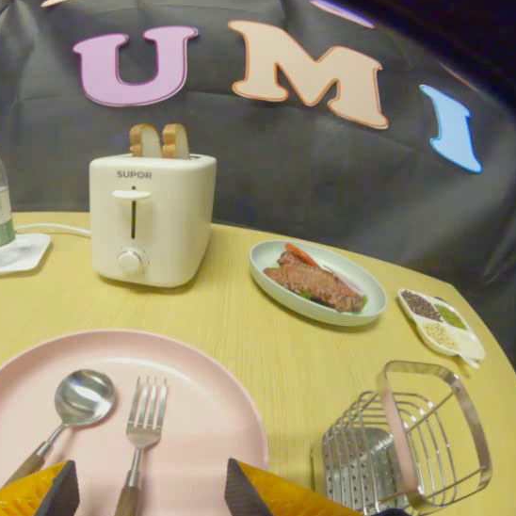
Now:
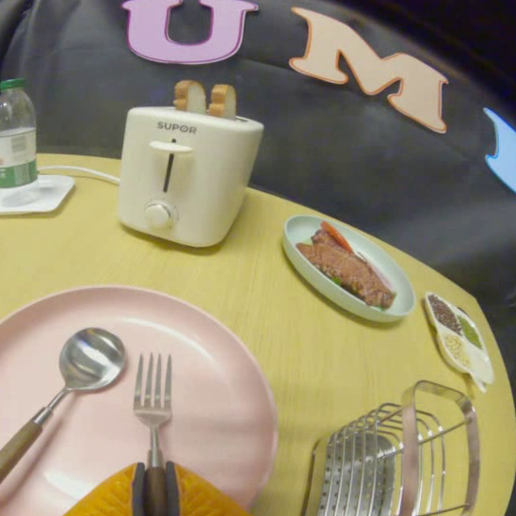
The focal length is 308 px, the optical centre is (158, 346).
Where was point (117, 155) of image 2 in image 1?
[85, 208]
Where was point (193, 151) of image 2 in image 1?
[152, 195]
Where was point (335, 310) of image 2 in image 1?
[309, 323]
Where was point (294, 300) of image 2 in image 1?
[268, 322]
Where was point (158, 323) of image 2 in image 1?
[142, 359]
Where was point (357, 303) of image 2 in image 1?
[328, 312]
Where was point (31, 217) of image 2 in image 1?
[14, 276]
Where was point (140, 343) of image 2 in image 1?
[127, 378]
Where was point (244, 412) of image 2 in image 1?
[234, 428]
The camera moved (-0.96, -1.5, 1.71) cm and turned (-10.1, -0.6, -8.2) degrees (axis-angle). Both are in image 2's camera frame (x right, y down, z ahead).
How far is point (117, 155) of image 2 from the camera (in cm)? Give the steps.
In image 1: (85, 208)
Lens distortion: too large to triangulate
Estimated depth ≈ 57.2 cm
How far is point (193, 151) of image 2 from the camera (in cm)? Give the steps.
In image 1: (152, 195)
Lens distortion: too large to triangulate
Estimated depth ≈ 22.2 cm
